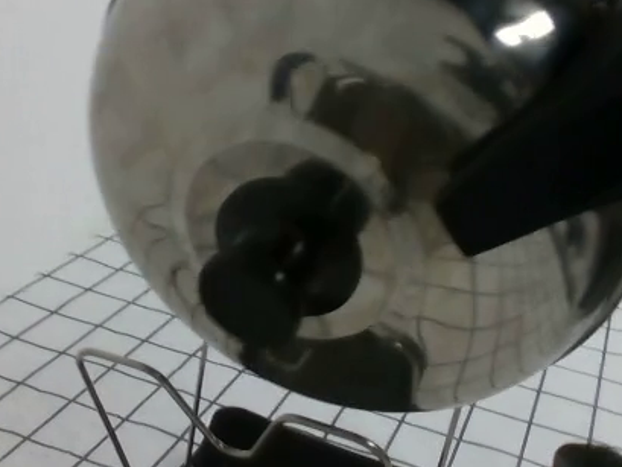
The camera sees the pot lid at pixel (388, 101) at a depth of 248 mm.
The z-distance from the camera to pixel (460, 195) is 245 mm.
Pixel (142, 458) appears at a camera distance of 594 mm.
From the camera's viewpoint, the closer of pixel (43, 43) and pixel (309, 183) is pixel (309, 183).
